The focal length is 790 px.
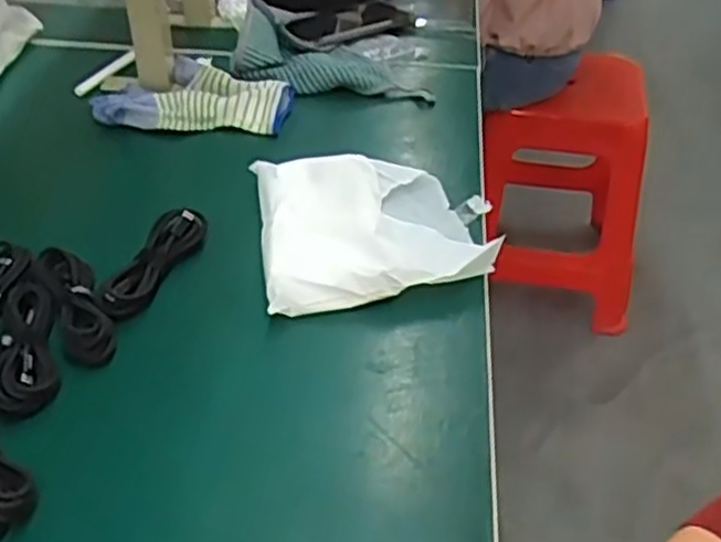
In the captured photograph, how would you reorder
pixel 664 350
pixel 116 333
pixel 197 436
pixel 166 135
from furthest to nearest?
1. pixel 664 350
2. pixel 166 135
3. pixel 116 333
4. pixel 197 436

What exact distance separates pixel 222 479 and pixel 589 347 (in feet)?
4.37

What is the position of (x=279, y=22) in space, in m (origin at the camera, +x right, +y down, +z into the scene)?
(-0.087, -0.270, 0.854)

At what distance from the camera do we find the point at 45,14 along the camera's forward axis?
0.90 meters

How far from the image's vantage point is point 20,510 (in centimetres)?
42.9

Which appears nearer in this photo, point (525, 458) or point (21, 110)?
point (21, 110)

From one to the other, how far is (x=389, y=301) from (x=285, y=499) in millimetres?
169

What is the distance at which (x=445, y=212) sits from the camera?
0.66 metres

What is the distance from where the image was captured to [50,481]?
449mm

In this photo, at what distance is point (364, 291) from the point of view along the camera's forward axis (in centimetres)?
55.8

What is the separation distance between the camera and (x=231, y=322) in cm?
54.8

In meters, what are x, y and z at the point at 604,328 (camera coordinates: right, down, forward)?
(0.529, 0.125, 1.685)

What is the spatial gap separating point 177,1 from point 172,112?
10.84 inches

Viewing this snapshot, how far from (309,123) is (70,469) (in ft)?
1.42

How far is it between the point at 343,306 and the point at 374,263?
38 millimetres

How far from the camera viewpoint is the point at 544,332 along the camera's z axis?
63.02 inches

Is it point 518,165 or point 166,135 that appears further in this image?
point 518,165

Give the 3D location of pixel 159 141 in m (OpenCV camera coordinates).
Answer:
(-0.190, -0.123, 0.753)

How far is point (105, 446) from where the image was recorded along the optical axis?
0.46m

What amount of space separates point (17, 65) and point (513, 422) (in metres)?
0.99

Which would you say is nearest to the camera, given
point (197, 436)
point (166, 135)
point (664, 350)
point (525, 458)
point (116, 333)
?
point (197, 436)

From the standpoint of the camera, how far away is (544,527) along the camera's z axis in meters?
1.28

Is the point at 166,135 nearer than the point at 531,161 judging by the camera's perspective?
Yes
